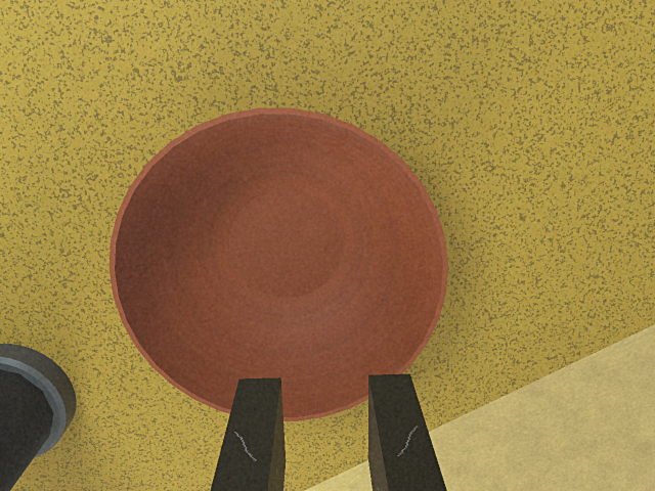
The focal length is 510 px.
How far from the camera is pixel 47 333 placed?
0.367 m

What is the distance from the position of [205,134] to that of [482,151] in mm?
178

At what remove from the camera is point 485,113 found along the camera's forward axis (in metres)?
0.325

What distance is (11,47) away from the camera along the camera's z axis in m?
0.305

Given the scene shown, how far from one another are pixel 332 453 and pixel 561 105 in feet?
1.003

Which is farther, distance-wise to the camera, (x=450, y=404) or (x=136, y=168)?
(x=450, y=404)

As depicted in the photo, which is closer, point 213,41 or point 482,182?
point 213,41

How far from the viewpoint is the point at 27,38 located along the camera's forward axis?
0.996ft

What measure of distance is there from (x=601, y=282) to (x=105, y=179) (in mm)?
350

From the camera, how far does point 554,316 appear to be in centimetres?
37.3

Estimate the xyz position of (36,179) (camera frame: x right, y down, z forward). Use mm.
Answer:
(-189, -43, 331)

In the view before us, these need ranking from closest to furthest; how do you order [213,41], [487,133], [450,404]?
[213,41], [487,133], [450,404]

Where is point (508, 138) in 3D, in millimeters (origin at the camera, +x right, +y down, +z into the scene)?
(117, -69, 331)

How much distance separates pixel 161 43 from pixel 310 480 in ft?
1.125

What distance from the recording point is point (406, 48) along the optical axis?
311 millimetres

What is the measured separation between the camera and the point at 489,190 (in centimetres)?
34.1

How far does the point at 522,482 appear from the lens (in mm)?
1285
